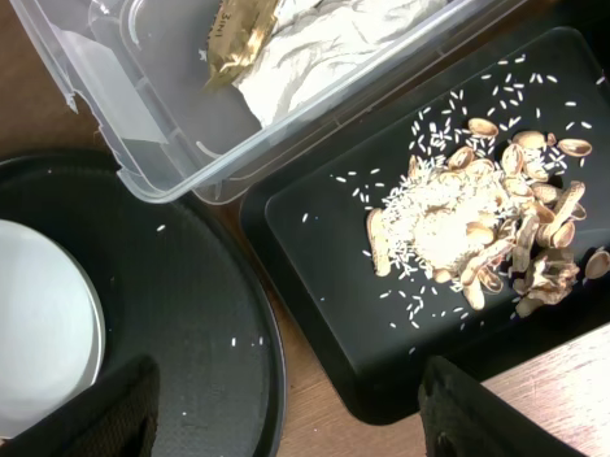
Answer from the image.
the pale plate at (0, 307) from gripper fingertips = 14.5 inches.
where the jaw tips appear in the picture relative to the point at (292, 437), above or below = Above.
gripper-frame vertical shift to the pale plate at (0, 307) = 5.8 inches down.
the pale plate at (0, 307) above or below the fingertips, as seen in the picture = Above.
